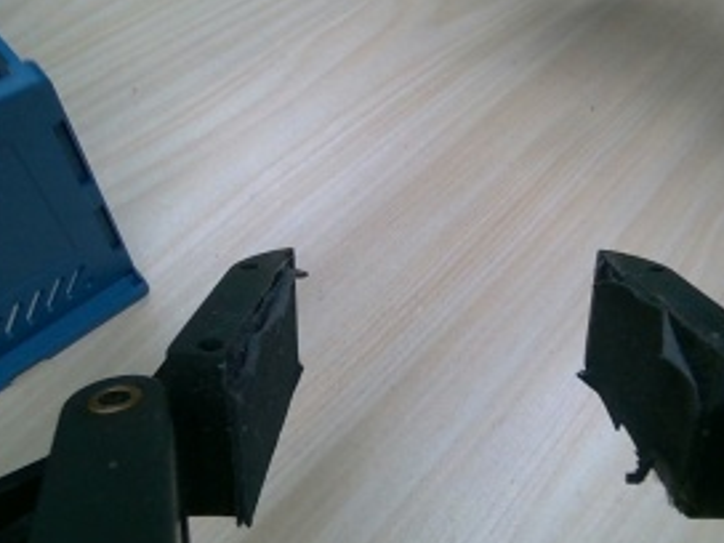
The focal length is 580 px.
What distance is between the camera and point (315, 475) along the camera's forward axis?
7.30 inches

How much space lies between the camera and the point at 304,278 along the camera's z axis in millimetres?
216

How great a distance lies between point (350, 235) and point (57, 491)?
0.573 feet

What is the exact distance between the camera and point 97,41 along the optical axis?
0.252 metres

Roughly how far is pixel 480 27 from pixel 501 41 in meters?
0.013

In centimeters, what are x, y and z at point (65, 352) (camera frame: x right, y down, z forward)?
(-9.6, 2.6, 19.2)

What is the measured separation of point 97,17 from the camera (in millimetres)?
258

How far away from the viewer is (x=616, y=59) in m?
0.296

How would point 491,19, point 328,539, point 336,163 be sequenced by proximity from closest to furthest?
point 328,539, point 336,163, point 491,19

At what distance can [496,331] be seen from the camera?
0.711 feet

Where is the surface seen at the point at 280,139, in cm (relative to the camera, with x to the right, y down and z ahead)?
(-3.3, -5.5, 24.2)

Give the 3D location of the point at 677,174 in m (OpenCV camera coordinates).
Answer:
(0.150, -0.046, 0.265)

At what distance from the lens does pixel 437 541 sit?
181 mm

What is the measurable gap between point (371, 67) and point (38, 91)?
17.0 centimetres

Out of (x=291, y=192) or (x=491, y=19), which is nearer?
(x=291, y=192)

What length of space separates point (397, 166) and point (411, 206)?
20mm

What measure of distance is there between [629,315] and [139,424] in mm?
71

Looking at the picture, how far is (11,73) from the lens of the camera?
127 mm

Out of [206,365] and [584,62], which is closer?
[206,365]

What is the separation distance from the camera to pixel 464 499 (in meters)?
0.188

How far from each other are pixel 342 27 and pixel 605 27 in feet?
0.482

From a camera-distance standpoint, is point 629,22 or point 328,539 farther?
point 629,22

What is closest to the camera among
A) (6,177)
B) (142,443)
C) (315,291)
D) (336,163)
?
(142,443)
